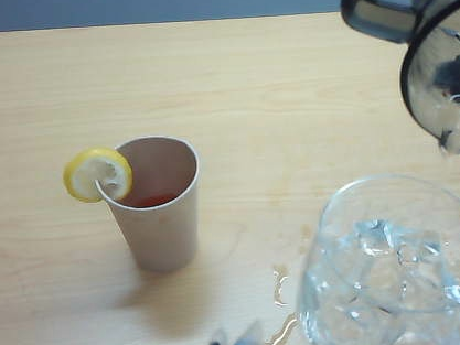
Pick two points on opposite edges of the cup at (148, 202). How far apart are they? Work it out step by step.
Physical span: about 10.5 cm
Edges: (148, 137), (148, 269)
Apparent span = 269 - 137 = 132 px
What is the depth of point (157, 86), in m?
0.59
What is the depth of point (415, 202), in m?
0.47
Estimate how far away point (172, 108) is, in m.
0.56
